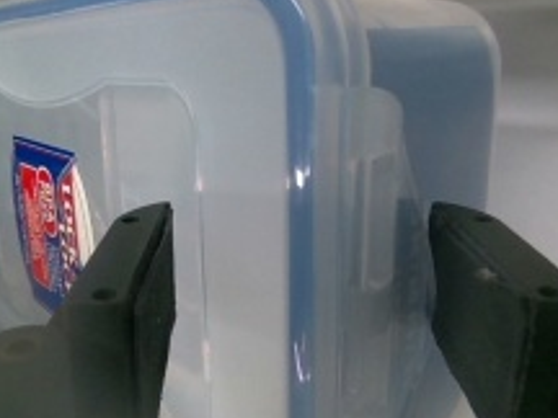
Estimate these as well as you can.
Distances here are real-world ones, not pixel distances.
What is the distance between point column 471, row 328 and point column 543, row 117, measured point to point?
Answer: 101 mm
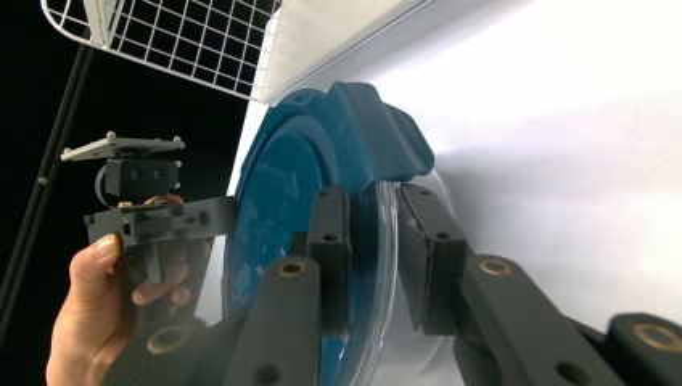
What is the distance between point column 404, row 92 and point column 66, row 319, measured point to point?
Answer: 281 mm
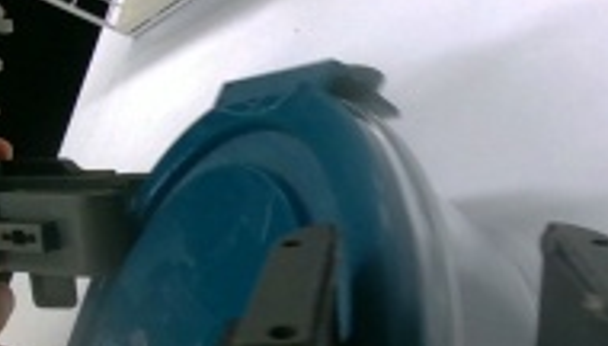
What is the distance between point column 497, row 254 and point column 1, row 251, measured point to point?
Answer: 148 mm
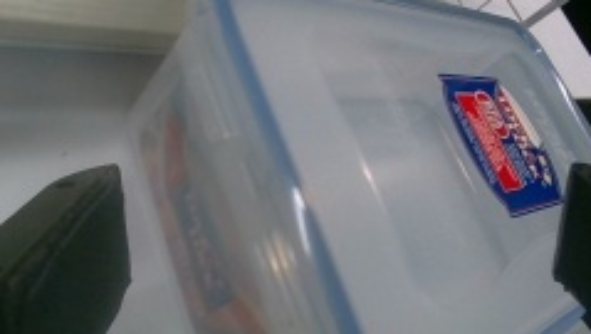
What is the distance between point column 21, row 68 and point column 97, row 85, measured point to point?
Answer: 24 mm
